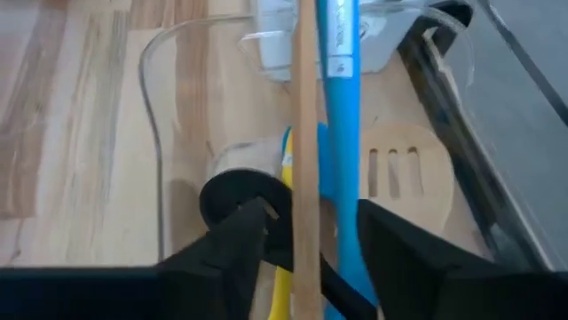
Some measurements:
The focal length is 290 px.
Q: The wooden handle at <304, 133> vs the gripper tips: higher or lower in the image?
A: higher
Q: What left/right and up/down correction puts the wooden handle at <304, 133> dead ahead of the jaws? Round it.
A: left by 0 in, then up by 1 in
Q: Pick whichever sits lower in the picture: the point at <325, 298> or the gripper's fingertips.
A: the point at <325, 298>
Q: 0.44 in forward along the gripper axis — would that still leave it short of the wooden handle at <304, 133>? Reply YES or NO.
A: YES
